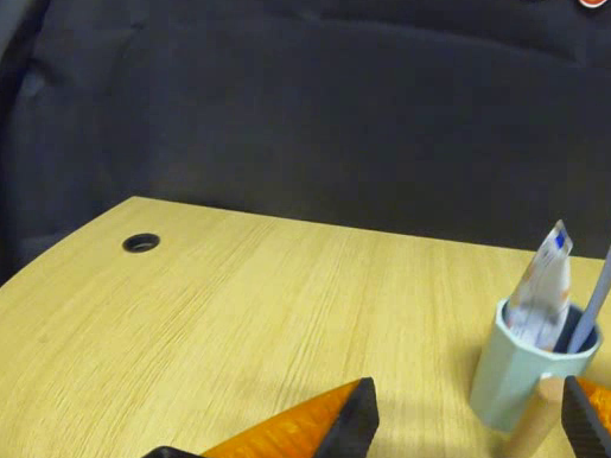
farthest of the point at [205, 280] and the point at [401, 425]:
The point at [205, 280]
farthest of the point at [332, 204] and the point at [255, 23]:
The point at [332, 204]
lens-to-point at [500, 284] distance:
41.8 cm
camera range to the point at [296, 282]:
43.8 cm
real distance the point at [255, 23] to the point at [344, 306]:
41.8 cm
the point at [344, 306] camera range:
39.4 cm
